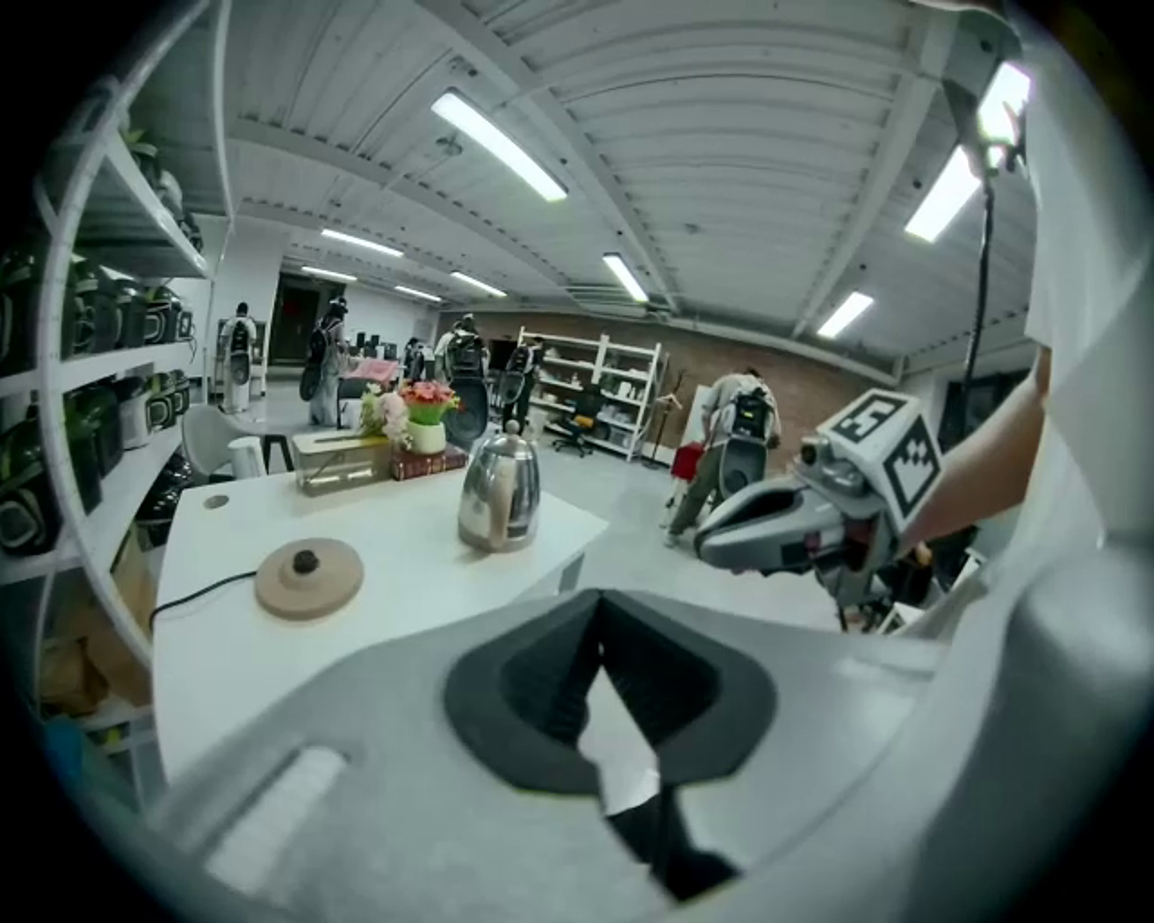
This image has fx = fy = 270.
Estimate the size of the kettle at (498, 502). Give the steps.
True span ≈ 20.6 cm
Opposite edges: (498, 433), (498, 552)
Span in pixels = 552 - 433 = 119 px
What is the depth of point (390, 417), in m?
0.547
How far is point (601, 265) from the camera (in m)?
3.527
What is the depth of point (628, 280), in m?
3.050
